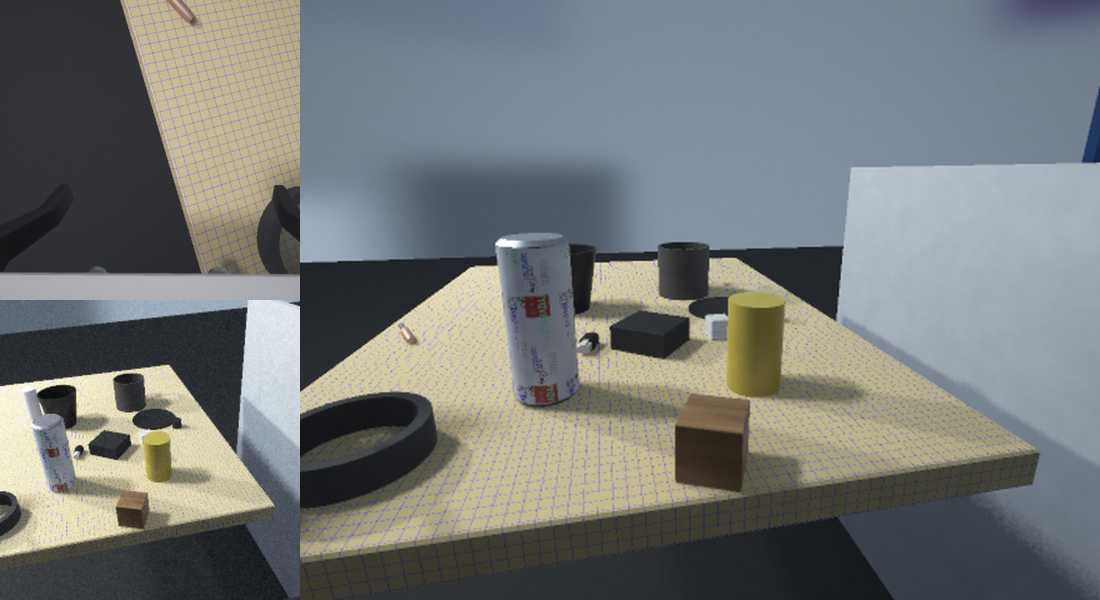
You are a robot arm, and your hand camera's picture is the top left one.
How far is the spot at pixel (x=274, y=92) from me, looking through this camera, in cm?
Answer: 24.4cm.
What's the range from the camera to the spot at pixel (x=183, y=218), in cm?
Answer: 90.3cm or so.
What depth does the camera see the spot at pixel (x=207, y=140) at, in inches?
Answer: It's 9.3in away.
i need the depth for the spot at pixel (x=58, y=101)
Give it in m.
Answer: Looks like 0.906m.
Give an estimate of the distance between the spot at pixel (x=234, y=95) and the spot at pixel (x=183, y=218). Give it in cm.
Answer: My estimate is 71.8cm.
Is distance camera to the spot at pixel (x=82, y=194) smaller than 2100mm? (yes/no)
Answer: yes
